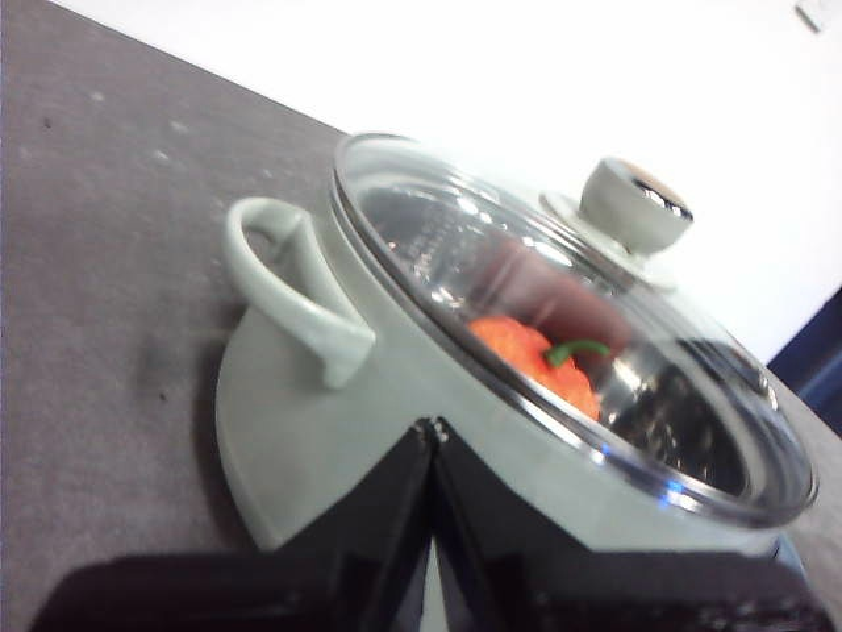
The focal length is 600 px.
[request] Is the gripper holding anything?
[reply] No, the dark gripper fingers look closed together with nothing held between them.
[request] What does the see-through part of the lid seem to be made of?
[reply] Clear glass
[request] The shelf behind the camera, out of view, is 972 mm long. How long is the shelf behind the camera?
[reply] 972 mm
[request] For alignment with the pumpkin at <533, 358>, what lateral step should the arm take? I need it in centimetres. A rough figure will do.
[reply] right by 5
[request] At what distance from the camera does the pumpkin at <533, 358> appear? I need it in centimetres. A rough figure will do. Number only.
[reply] 29
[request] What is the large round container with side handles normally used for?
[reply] Cooking food
